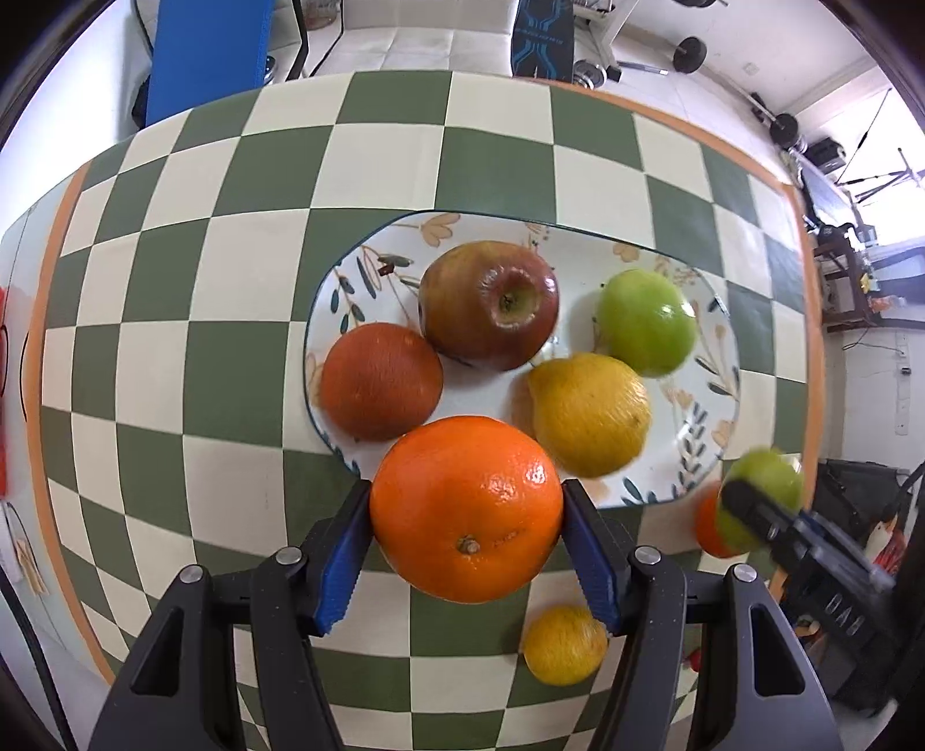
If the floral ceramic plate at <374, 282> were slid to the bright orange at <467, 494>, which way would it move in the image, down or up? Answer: Down
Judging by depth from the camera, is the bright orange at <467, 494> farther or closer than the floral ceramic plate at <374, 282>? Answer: Closer
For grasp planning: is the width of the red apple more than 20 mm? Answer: Yep
